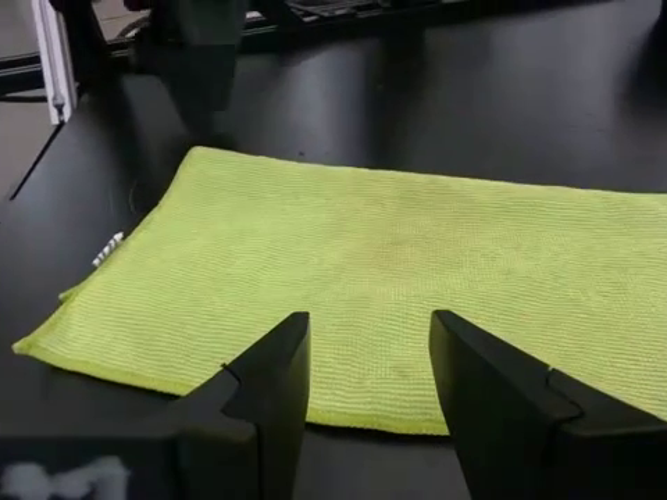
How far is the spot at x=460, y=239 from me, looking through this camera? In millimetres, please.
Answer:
235 millimetres.
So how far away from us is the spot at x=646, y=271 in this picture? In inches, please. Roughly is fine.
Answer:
8 inches.
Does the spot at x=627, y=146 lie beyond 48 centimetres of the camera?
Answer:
No.
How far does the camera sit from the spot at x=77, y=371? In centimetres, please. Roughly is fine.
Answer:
19 centimetres.
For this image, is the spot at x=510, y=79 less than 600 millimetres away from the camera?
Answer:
Yes.
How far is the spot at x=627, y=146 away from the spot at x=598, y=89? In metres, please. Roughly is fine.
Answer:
0.09 metres.
